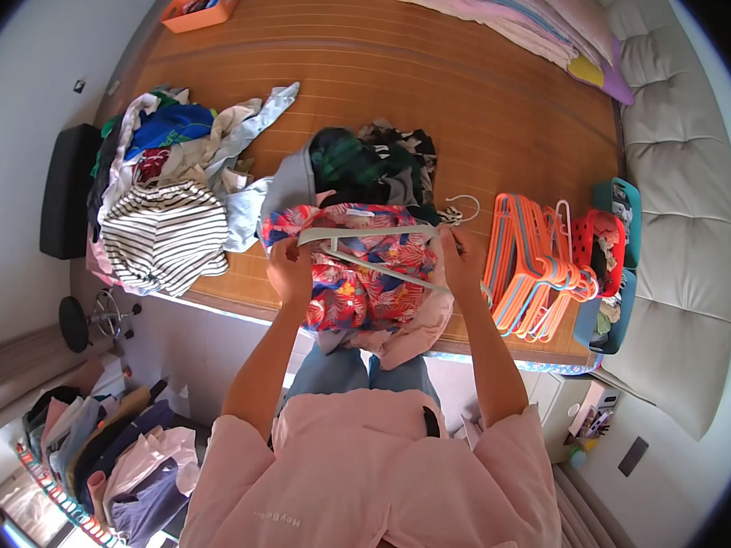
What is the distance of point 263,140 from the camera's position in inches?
27.51

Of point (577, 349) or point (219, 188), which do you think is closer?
point (219, 188)

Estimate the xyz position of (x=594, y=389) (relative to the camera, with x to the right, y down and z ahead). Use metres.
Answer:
(0.940, 0.461, 0.778)

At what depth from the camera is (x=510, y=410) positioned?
33.3 cm

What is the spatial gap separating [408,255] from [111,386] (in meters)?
1.599

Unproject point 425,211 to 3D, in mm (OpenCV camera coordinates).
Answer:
(154, -162, 701)

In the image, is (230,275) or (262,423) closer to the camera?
(262,423)

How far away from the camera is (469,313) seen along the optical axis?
0.401 meters

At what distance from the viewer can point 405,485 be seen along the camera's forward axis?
0.218m

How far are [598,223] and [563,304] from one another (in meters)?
0.253

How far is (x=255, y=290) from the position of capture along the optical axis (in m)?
0.755

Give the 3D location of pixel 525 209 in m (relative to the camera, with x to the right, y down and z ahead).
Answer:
(0.447, -0.179, 0.679)

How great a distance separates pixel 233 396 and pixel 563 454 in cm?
146.9

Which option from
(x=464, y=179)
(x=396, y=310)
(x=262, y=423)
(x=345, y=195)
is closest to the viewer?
(x=262, y=423)

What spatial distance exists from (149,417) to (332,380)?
35.82 inches

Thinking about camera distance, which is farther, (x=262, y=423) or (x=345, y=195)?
(x=345, y=195)

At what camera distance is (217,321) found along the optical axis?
1269 mm

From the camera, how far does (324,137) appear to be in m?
0.546

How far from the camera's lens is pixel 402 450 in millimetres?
288

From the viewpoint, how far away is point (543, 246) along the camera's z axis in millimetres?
656

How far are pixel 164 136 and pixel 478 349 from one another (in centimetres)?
88.8

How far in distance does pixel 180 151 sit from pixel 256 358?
644 mm

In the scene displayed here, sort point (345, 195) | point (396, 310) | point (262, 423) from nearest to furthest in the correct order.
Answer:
point (262, 423) → point (345, 195) → point (396, 310)
